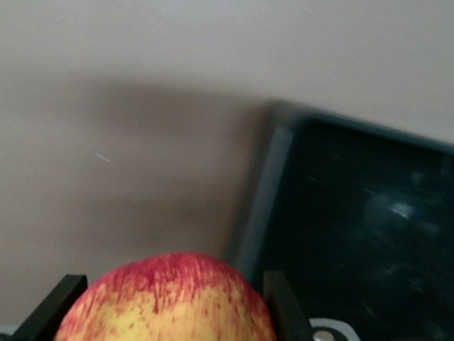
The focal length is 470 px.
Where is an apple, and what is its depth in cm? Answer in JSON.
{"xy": [162, 330], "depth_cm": 11.6}
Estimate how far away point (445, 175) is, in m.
0.339
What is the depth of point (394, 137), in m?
0.328
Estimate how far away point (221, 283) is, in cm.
13.5
